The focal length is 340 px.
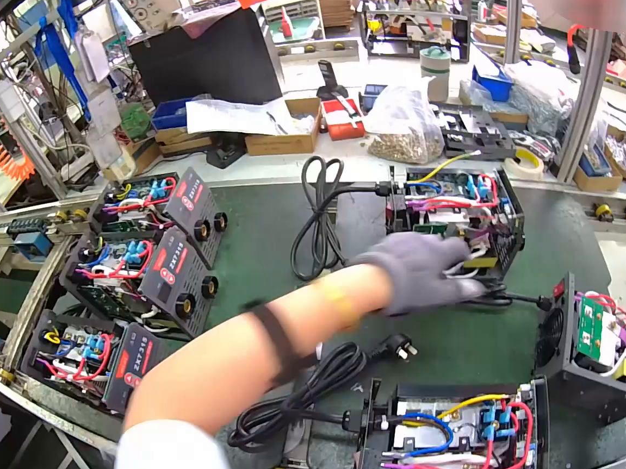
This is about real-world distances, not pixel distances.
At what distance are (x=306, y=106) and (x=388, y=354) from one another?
31.36 inches

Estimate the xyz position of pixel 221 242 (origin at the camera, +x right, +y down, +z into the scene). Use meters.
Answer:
(-0.185, 0.016, 0.658)

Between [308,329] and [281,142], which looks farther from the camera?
[281,142]

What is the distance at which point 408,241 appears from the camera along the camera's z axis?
0.306 m

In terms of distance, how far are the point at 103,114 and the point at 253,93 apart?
0.431 m

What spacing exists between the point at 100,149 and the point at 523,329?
0.974m

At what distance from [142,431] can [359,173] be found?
0.657 meters

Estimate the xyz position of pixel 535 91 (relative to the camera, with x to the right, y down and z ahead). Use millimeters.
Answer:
(630, -407, 720)

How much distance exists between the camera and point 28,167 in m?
0.840

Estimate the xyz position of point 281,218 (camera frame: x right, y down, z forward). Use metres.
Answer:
(-0.064, -0.032, 0.679)

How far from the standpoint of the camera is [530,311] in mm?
467

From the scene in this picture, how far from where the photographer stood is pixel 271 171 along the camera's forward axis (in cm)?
79.2

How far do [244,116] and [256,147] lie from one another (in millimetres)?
110

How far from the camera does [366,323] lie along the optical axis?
20.27 inches

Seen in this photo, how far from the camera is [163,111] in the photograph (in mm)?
868

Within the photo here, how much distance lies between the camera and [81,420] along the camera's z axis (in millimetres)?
411

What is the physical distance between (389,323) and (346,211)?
10.33 inches

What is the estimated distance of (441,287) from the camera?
0.913 ft

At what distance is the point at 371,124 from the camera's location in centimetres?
69.0
